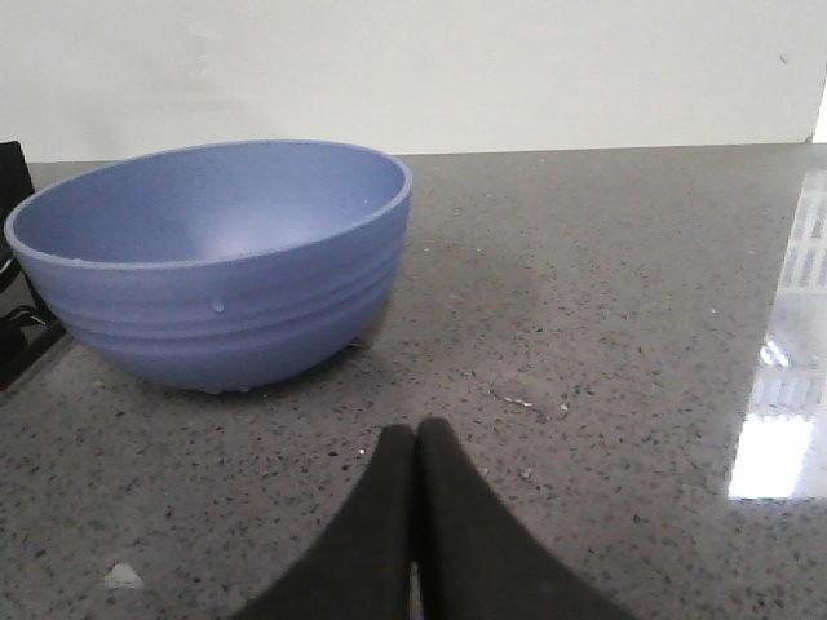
distance from camera to the periwinkle ribbed bowl:
18.5 cm
width of the periwinkle ribbed bowl in scene:
12.1 cm
